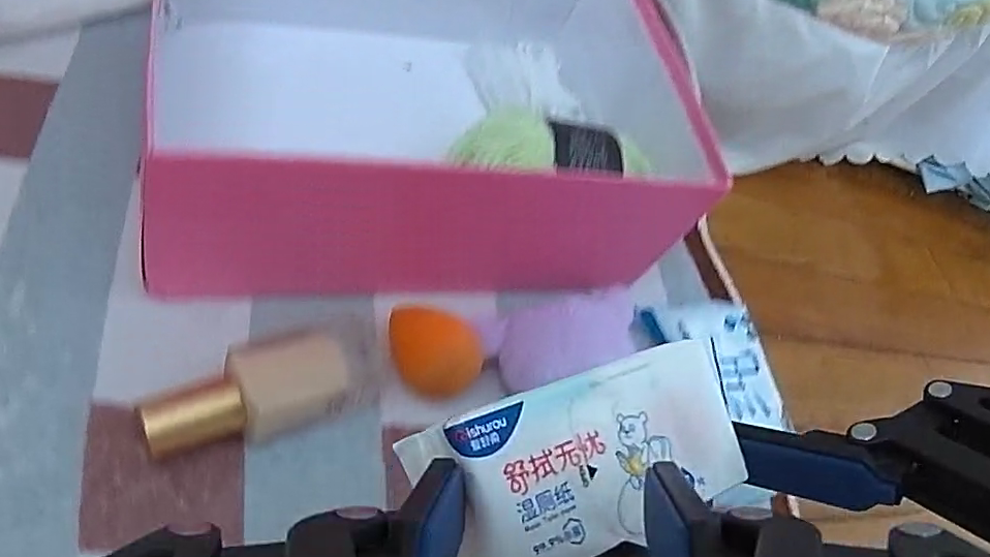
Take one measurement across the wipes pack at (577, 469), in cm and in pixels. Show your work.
Real size ≈ 3.9 cm
Edge pixels: (546, 386), (608, 549)
Size in pixels = √((608 - 546)² + (549 - 386)²) = 174 px
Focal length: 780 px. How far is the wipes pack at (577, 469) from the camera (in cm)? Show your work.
Depth = focal length · real size / size in pixels = 780 · 3.9 / 174 = 17.5 cm
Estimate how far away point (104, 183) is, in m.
0.363
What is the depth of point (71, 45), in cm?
40.1
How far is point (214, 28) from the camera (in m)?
0.442
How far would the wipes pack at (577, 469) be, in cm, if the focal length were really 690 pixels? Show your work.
Depth = focal length · real size / size in pixels = 690 · 3.9 / 174 = 15.5 cm
